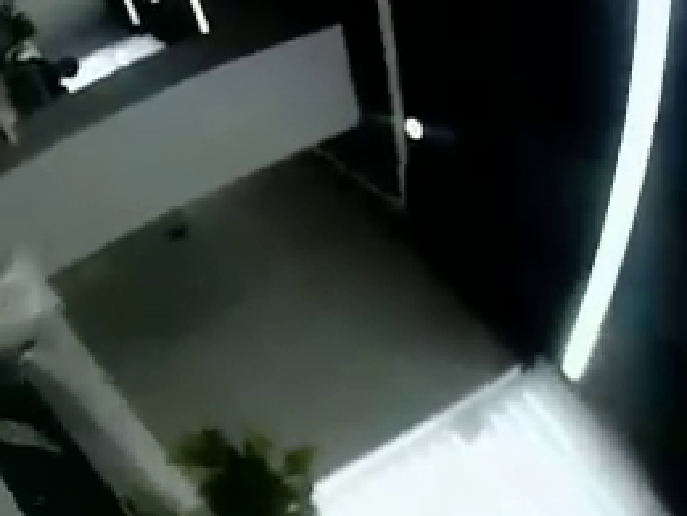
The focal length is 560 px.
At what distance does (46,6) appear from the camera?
5.241m

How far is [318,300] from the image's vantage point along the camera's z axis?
3.278 metres

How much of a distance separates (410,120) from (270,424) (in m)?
1.845

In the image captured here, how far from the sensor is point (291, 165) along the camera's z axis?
13.697 ft

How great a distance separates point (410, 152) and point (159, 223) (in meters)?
1.750

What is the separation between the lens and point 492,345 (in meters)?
3.066

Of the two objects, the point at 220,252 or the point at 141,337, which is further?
the point at 220,252

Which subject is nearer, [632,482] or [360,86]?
[632,482]

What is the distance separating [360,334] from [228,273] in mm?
920

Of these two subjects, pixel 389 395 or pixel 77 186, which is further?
pixel 389 395

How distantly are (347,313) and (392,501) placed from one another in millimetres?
1127

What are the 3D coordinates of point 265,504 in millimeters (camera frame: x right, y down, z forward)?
(-155, 517, 1091)

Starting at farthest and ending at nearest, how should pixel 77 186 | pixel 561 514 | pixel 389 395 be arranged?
pixel 389 395 > pixel 77 186 > pixel 561 514

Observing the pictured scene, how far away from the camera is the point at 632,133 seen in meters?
1.710

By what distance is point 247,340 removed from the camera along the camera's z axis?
3.080 metres

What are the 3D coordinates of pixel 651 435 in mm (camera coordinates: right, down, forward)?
(1730, 824, 2624)

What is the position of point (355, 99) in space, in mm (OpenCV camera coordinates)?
(102, -951, 3267)

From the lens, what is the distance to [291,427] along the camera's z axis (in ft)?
8.951

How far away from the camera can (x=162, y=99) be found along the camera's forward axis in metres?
2.622

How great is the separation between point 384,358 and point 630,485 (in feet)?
4.965

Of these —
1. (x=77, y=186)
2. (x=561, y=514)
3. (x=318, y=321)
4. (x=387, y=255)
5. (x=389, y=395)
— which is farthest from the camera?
(x=387, y=255)

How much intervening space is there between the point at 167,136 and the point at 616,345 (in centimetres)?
255.3

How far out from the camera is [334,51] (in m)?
3.018
